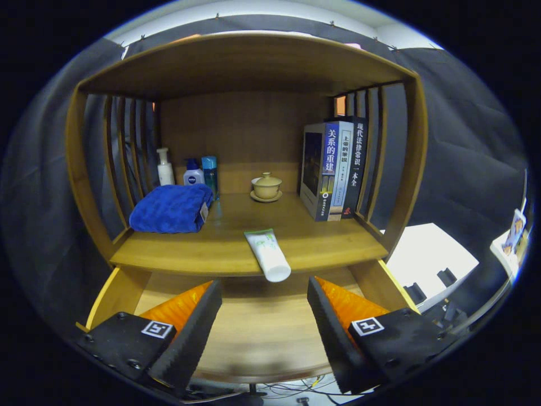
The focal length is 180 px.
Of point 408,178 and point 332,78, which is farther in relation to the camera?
point 332,78

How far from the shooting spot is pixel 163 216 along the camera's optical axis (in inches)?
13.06

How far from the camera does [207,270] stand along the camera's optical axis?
0.26 m

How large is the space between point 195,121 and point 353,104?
0.45m

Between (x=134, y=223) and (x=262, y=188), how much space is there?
13.32 inches

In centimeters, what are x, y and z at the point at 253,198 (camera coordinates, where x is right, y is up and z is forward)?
(-5.1, 1.5, 55.2)

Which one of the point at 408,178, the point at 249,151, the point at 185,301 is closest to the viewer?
the point at 185,301

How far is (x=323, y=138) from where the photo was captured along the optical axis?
345 mm

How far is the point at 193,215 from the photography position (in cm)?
34.4

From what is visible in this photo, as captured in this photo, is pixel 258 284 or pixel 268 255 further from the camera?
pixel 258 284

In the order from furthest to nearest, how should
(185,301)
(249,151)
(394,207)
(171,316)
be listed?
(249,151) > (394,207) > (185,301) > (171,316)

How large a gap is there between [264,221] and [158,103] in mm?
516

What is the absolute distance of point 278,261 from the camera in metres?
0.24

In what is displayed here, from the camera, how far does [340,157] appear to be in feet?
1.17

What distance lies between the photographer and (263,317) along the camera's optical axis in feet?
0.94

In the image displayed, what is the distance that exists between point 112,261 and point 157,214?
0.506 feet

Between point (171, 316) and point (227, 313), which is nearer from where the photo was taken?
point (171, 316)

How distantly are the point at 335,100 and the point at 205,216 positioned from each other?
54.2 centimetres

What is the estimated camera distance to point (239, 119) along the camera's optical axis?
0.49 m

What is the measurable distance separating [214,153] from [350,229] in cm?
44.6

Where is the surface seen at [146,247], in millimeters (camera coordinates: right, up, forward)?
(-246, -98, 298)

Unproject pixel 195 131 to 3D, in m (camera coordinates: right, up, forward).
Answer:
(-0.222, 0.251, 0.485)

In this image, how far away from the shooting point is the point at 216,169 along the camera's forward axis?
50.2cm
